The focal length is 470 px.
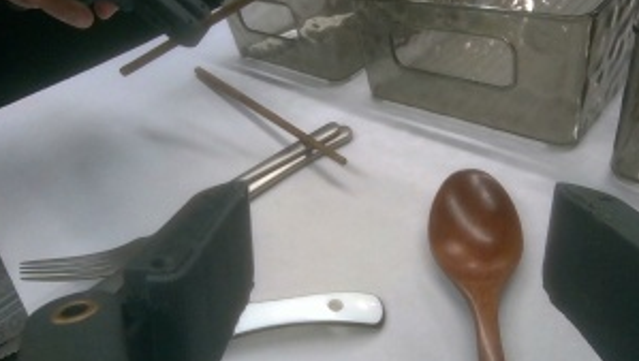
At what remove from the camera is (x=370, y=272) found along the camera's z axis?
0.716ft

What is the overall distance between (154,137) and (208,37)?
192mm

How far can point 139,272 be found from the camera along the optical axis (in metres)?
0.07

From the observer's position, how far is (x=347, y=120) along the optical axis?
1.070 ft

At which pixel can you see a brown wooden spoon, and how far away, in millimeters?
[475,233], 199 millimeters

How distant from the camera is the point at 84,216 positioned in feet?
1.03

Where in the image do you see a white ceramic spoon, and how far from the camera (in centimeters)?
(304, 312), 19.4 centimeters

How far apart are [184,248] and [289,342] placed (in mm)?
143

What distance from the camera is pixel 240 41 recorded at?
447mm

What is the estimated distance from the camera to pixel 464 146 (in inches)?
10.72

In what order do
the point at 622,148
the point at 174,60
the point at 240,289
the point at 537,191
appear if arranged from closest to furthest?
1. the point at 240,289
2. the point at 622,148
3. the point at 537,191
4. the point at 174,60

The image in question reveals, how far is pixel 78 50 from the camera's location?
1258 mm

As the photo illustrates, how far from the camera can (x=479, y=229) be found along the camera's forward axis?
0.20 meters

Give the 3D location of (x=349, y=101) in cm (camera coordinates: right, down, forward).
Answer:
(2.3, -5.9, 34.4)

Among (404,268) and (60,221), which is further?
(60,221)

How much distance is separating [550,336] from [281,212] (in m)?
0.15

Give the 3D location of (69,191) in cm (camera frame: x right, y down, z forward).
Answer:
(-17.6, 0.7, 34.2)

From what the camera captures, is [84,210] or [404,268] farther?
[84,210]

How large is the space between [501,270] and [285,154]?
15.5 centimetres
